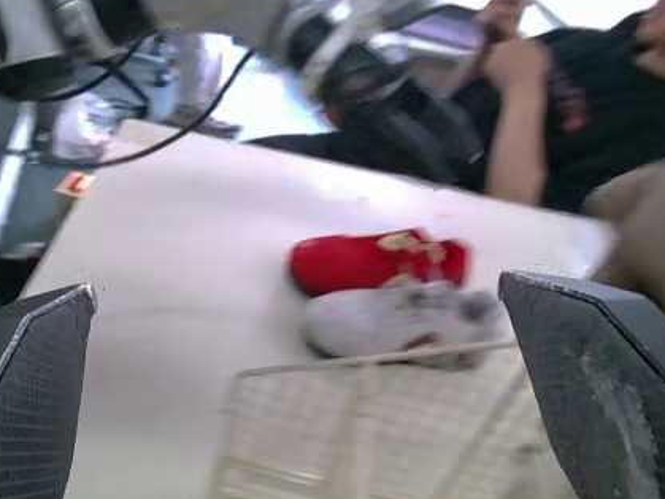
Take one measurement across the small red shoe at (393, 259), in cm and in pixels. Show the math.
Real span ≈ 15.5 cm
Opposite edges: (289, 267), (468, 255)
Apparent span = √((468 - 289)² + (267 - 255)²) = 179 px
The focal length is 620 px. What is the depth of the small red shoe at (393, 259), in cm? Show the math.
Depth = focal length · real span / apparent span = 620 · 15.5 / 179 = 53.7 cm
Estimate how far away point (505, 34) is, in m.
1.010
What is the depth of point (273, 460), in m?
0.409
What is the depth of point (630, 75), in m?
0.931
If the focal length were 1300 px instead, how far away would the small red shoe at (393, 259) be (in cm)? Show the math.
Depth = focal length · real span / apparent span = 1300 · 15.5 / 179 = 112.6 cm
